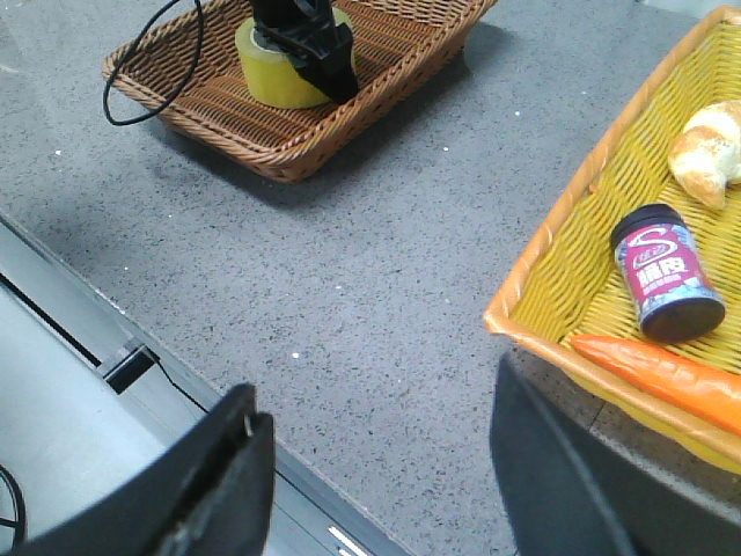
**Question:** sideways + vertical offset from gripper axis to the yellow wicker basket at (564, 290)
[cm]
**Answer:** It's 12.1 cm to the right and 7.2 cm down in the gripper's frame.

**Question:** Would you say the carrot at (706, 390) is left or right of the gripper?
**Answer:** Easy: right.

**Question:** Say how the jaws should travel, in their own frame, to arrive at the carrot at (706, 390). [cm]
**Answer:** The hand-frame displacement from the fingertips to the carrot at (706, 390) is 17.8 cm to the right, 10.0 cm down and 16.8 cm forward.

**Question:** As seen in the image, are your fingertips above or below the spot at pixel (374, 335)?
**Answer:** In the image, the fingertips are below the spot at pixel (374, 335).

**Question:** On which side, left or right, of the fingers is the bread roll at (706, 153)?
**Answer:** Right, as far as I can tell.

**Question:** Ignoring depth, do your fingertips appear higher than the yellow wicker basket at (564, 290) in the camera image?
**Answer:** No.

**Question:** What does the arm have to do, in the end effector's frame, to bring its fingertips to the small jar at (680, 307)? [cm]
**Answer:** Using the gripper's own axes, the move from the fingertips to the small jar at (680, 307) is 17.7 cm to the right, 6.9 cm down and 20.7 cm forward.

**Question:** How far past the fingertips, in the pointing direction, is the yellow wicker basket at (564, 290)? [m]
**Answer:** 0.238 m from the fingertips.

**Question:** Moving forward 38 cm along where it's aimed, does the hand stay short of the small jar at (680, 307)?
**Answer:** No

